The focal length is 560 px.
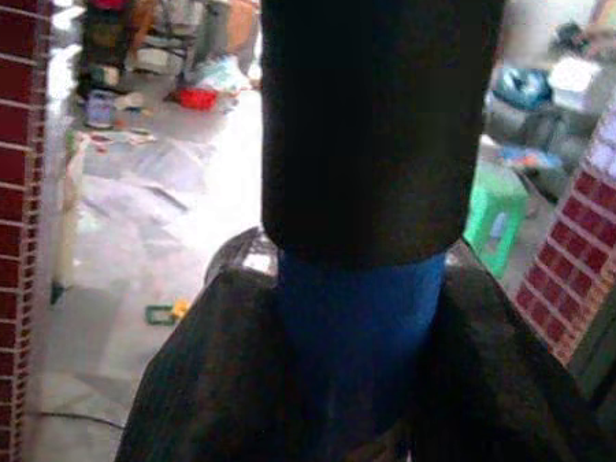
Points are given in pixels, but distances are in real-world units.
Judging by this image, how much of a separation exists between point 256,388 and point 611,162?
0.99 metres

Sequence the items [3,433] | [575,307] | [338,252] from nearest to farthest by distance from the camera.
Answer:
1. [338,252]
2. [3,433]
3. [575,307]

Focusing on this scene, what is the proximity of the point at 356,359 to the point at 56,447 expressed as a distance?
1033 millimetres

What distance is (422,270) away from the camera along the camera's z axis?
0.06 m

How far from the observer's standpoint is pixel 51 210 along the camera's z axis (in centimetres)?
69.8

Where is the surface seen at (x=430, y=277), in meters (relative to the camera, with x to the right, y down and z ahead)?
(0.014, 0.005, 0.064)

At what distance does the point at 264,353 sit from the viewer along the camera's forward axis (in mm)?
64

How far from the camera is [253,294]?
69 millimetres

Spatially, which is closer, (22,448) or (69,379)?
(22,448)

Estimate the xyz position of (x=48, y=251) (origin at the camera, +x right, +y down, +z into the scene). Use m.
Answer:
(-0.346, 0.027, 0.726)

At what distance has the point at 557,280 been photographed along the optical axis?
97.6 cm

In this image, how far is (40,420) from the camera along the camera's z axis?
965mm

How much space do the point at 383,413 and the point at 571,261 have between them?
38.64 inches

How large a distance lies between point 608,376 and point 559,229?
254mm

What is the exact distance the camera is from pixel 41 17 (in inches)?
20.99

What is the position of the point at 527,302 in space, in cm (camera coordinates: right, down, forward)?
(40.0, 12.9, 103.2)

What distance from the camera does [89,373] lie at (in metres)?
1.09

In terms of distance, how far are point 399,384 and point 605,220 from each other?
95.1cm

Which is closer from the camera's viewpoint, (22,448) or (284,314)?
(284,314)

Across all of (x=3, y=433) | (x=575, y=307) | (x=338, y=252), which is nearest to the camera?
(x=338, y=252)

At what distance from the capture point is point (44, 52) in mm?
549
